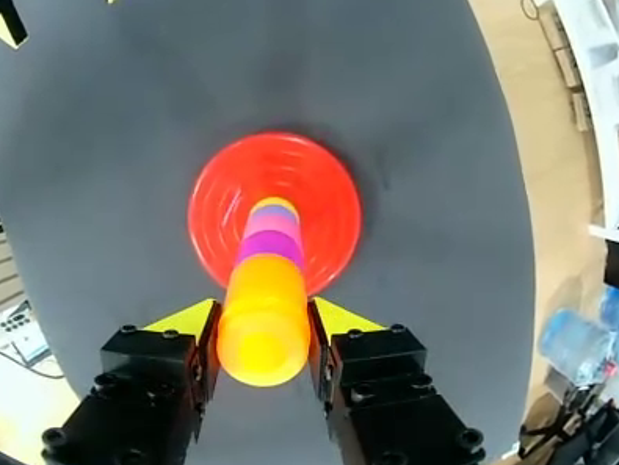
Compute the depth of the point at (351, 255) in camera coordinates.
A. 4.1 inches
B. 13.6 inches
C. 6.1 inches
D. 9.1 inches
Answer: B
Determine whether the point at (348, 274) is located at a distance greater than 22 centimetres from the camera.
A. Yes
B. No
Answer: A
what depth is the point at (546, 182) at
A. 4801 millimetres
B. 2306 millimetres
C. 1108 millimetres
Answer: C
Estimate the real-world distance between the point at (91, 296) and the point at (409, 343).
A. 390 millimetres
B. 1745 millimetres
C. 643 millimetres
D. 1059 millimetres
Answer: A
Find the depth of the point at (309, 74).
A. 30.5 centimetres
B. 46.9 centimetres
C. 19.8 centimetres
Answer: A
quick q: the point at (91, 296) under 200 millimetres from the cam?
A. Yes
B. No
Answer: B
